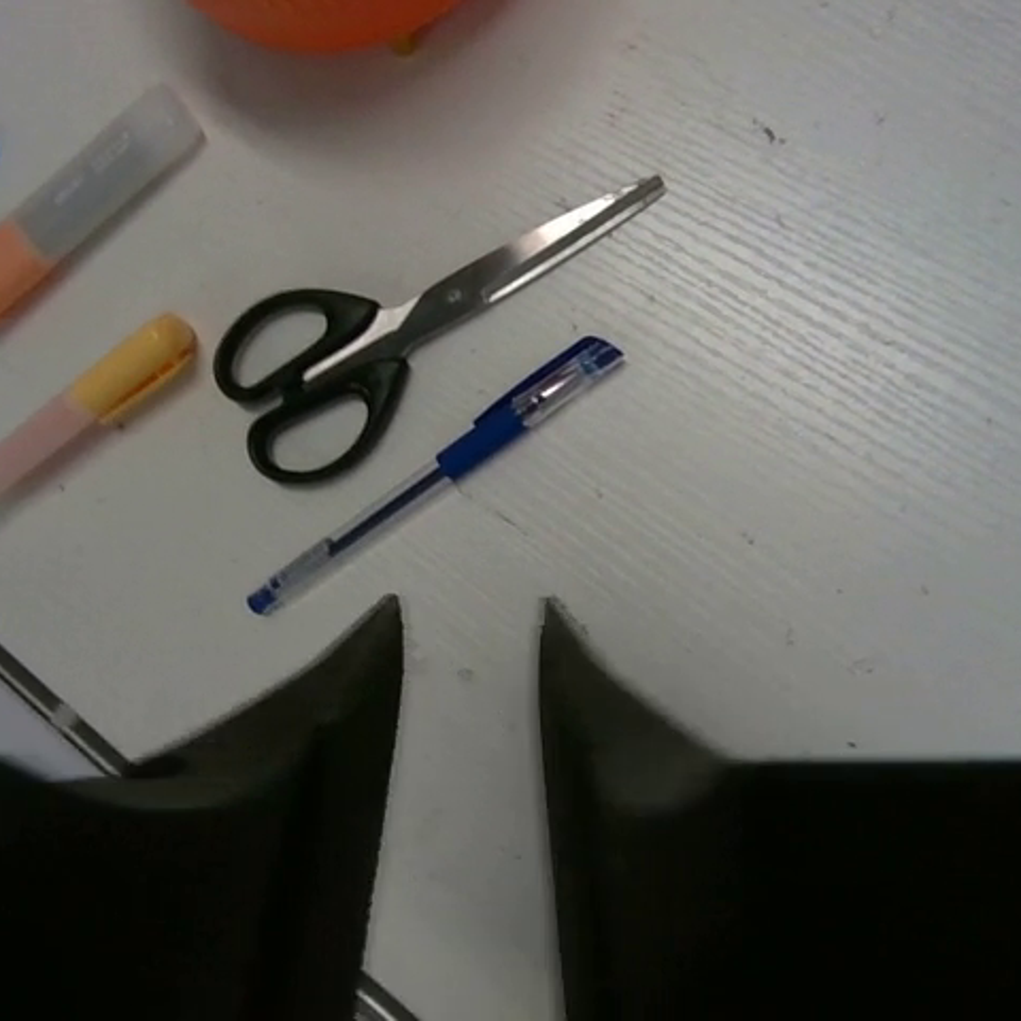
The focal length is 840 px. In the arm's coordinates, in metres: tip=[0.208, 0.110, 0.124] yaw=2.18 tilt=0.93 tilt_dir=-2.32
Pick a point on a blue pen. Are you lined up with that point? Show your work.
Blue pen: at (586, 360)
Where the gripper would land if lowered straight down: (581, 581)
Error right in the picture ≈ 0.002 m
Error up in the picture ≈ 0.067 m
Picture right, in the arm's axes = (cos(yaw), sin(yaw)) = (cos(2.18), sin(2.18)) = (-0.572, 0.820)
Picture up, in the arm's axes = (-sin(yaw), cos(yaw)) = (-0.820, -0.572)
Move = error right * picture right + error up * picture up = 0.002 * (-0.572, 0.820) + 0.067 * (-0.820, -0.572) = (-0.056, -0.037) m
Target = tip + move = (0.208, 0.110) + (-0.056, -0.037) = (0.152, 0.073) m
Length of the move = sqrt((-0.056)^2 + (-0.037)^2) = 0.067 m
Lined up (within 0.02 m)? 0.067 >= 0.02, so no
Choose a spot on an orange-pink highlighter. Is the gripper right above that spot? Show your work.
Orange-pink highlighter: at (156, 132)
Where the gripper would land if lowered straight down: (581, 581)
Error right in the picture ≈ -0.153 m
Error up in the picture ≈ 0.155 m
Picture right, in the arm's axes = (cos(yaw), sin(yaw)) = (cos(2.18), sin(2.18)) = (-0.572, 0.820)
Picture up, in the arm's axes = (-sin(yaw), cos(yaw)) = (-0.820, -0.572)
Move = error right * picture right + error up * picture up = -0.153 * (-0.572, 0.820) + 0.155 * (-0.820, -0.572) = (-0.040, -0.214) m
Target = tip + move = (0.208, 0.110) + (-0.040, -0.214) = (0.168, -0.104) m
Length of the move = sqrt((-0.040)^2 + (-0.214)^2) = 0.218 m
Lined up (within 0.02 m)? 0.218 >= 0.02, so no
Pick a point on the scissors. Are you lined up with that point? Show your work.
Scissors: at (360, 360)
Where the gripper would land if lowered straight down: (581, 581)
Error right in the picture ≈ -0.072 m
Error up in the picture ≈ 0.070 m
Picture right, in the arm's axes = (cos(yaw), sin(yaw)) = (cos(2.18), sin(2.18)) = (-0.572, 0.820)
Picture up, in the arm's axes = (-sin(yaw), cos(yaw)) = (-0.820, -0.572)
Move = error right * picture right + error up * picture up = -0.072 * (-0.572, 0.820) + 0.070 * (-0.820, -0.572) = (-0.016, -0.099) m
Target = tip + move = (0.208, 0.110) + (-0.016, -0.099) = (0.192, 0.011) m
Length of the move = sqrt((-0.016)^2 + (-0.099)^2) = 0.100 m
Lined up (within 0.02 m)? 0.100 >= 0.02, so no
